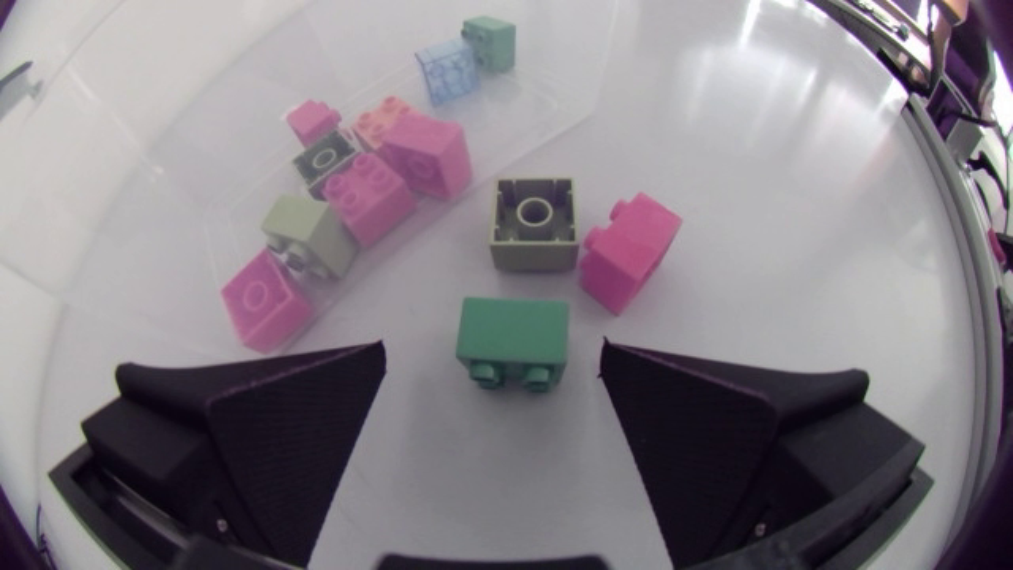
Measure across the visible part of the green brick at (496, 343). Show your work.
Real size: about 3.1 cm
Opposite edges: (456, 341), (567, 347)
Apparent size = sqrt((567 - 456)^2 + (347 - 341)^2) = 111 px
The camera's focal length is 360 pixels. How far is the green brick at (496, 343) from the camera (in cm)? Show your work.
Depth = focal length * real size / apparent size = 360 * 3.1 / 111 = 10.1 cm
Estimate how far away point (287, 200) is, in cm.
13.7
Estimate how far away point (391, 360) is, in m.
0.13
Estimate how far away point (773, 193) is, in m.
0.15
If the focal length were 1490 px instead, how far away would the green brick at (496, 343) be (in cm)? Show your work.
Depth = focal length * real size / apparent size = 1490 * 3.1 / 111 = 41.6 cm
